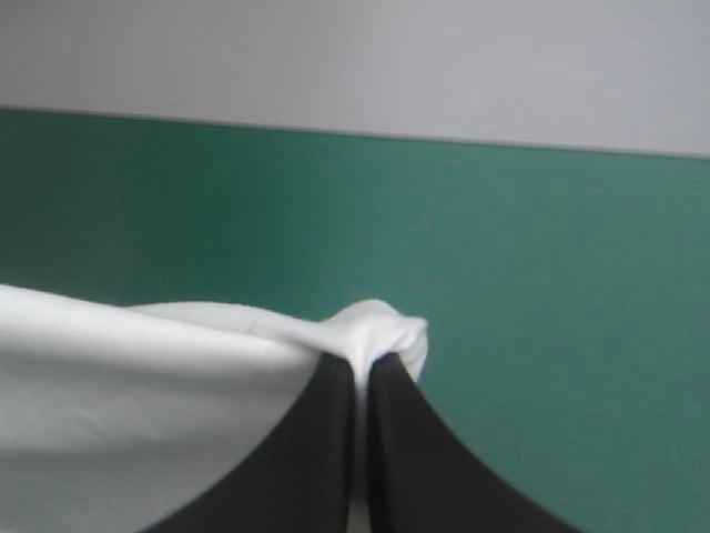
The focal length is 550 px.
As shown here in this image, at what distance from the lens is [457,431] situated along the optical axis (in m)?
0.435

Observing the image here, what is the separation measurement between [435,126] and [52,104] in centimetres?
41.6

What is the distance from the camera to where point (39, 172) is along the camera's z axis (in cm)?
56.9

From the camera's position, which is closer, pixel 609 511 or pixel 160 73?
pixel 609 511

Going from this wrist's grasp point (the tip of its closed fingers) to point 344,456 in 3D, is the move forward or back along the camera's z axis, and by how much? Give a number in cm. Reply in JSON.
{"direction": "back", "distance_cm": 4.2}

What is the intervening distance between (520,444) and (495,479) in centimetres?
39.4

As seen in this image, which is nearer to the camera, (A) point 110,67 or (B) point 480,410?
(B) point 480,410

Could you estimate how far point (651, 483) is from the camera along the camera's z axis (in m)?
0.410

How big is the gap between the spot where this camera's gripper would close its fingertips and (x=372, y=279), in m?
0.375

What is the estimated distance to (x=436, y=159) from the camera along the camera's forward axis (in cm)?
55.1

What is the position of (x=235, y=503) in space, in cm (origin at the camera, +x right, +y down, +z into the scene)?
(-1.4, 3.1, 6.4)

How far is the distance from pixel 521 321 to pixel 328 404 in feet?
1.352

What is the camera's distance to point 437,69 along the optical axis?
580 mm

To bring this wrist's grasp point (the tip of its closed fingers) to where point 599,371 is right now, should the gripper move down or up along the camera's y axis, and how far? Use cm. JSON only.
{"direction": "down", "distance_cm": 7.4}

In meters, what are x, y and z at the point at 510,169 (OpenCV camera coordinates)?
(0.155, -0.070, 0.542)

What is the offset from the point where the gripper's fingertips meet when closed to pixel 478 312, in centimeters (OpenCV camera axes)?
(10.7, 3.0, 35.6)

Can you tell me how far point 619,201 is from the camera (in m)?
0.520

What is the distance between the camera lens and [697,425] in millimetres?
427

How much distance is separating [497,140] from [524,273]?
146 millimetres

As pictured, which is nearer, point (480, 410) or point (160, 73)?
point (480, 410)

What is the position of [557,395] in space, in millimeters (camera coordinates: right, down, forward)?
(163, 125, 443)

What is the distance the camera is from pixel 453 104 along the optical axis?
0.570m

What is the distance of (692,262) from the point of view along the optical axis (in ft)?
1.605

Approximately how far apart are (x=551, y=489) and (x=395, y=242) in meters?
0.235

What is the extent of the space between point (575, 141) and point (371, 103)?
21.0 cm
